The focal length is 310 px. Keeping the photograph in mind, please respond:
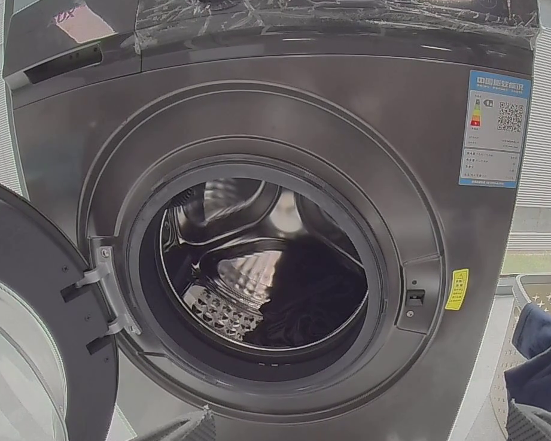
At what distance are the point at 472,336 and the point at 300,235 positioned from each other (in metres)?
0.38

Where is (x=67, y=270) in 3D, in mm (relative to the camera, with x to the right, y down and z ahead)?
(-239, 50, 332)

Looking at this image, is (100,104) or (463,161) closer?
(463,161)

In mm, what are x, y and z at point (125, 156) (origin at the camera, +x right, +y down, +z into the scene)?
(-162, -70, 332)

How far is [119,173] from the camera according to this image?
341 mm

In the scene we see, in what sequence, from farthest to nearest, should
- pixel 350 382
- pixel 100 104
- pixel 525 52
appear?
pixel 350 382
pixel 100 104
pixel 525 52

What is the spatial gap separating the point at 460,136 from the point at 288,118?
161mm

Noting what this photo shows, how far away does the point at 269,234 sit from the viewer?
631 millimetres

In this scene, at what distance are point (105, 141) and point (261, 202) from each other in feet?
1.07

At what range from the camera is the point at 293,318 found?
1.715 feet

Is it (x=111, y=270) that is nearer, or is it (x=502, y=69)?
(x=502, y=69)

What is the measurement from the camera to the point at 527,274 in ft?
1.71

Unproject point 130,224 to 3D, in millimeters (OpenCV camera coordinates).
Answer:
(-169, 2, 358)

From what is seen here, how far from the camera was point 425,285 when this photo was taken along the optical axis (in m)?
0.31

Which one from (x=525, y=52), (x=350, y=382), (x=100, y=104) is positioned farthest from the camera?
(x=350, y=382)

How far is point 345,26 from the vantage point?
0.24 meters

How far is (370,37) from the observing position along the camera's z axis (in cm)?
24.0

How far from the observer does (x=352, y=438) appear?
0.41 metres

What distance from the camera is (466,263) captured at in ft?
0.94

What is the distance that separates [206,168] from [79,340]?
0.26 meters

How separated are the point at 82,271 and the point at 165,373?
0.20 meters

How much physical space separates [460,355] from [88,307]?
0.47m
